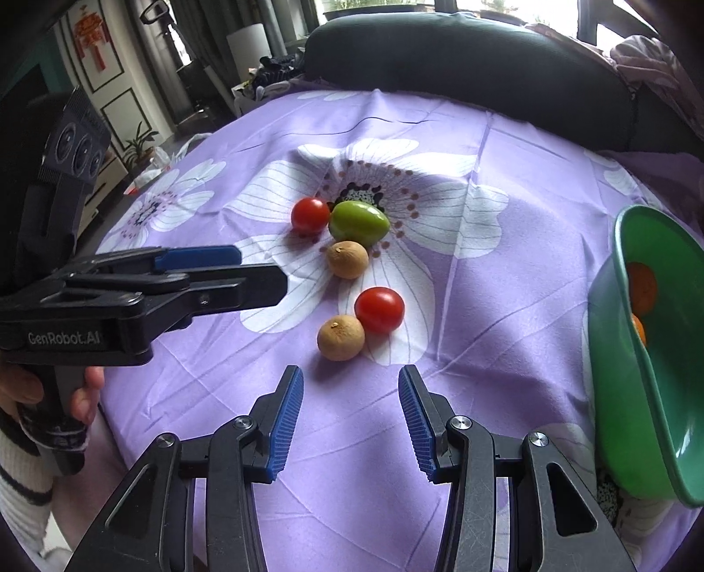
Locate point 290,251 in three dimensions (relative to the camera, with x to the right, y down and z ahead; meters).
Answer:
(-0.047, -0.040, 0.207)

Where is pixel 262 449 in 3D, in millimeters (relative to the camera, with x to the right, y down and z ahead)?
(-25, 42, 66)

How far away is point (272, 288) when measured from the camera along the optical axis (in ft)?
0.367

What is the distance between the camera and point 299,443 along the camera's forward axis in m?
0.123

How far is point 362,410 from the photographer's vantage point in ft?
0.441

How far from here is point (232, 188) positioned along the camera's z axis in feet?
0.859

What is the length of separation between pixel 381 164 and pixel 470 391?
7.36 inches

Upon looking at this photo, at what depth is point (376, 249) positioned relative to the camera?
19.8 centimetres

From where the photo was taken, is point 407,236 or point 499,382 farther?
point 407,236

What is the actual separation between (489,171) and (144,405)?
32.8 centimetres

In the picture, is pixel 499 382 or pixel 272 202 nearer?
pixel 499 382

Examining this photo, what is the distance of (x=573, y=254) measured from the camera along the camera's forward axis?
0.438 ft

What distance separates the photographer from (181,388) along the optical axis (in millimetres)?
133

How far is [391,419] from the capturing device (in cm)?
12.8

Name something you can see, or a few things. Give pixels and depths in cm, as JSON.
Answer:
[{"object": "tan fruit", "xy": [341, 338], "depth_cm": 14.0}]

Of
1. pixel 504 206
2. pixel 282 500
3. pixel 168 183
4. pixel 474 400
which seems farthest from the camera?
pixel 168 183

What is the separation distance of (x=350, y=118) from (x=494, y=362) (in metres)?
0.383

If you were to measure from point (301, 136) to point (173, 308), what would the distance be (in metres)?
0.315
